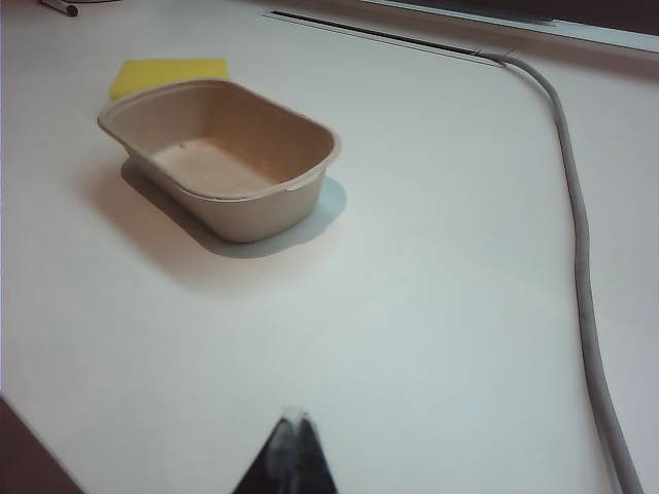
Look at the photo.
The distance from the fingertips to the sponge is 448 mm.
The distance from the fingertips to the rounded beige container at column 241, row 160 is 317 mm.
